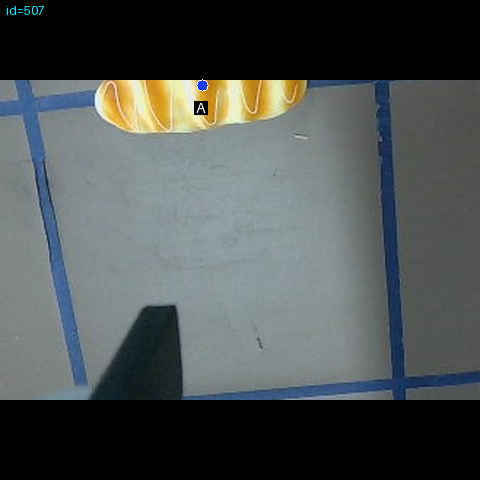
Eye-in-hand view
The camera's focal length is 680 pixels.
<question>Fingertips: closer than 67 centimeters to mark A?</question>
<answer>Yes.</answer>
